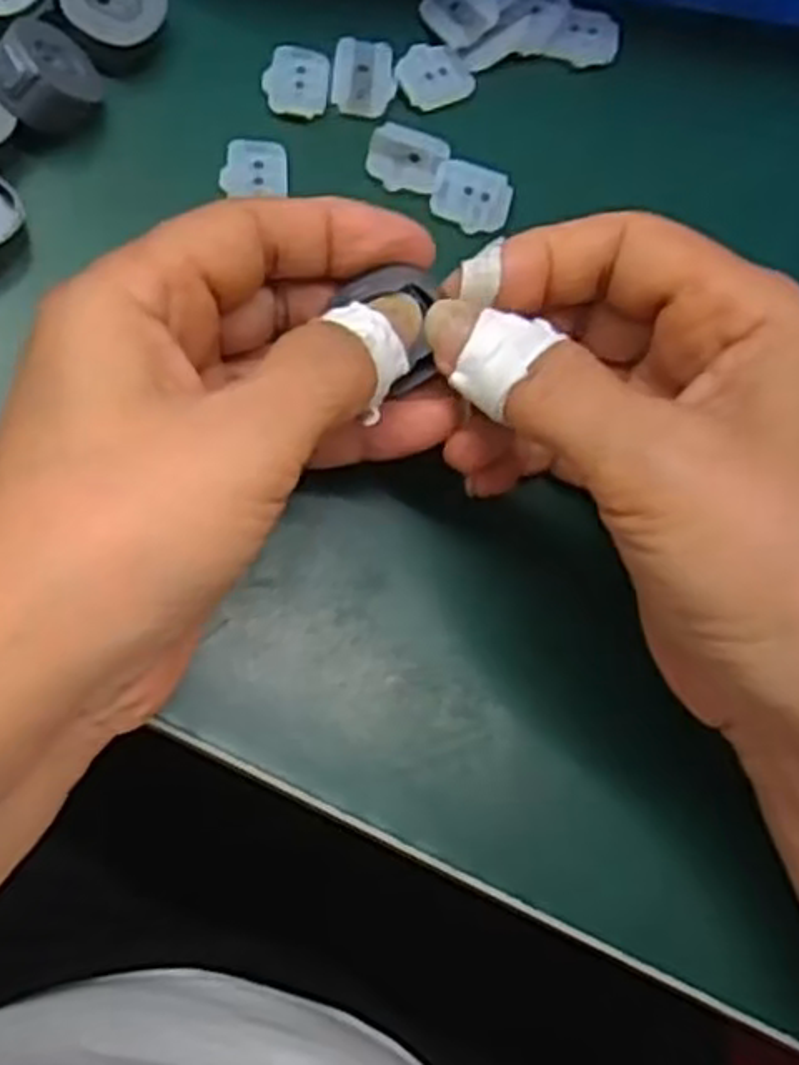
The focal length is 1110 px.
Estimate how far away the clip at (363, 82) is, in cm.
30.5
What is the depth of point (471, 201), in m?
0.30
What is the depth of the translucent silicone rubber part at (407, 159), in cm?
30.2
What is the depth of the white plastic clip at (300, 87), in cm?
30.2
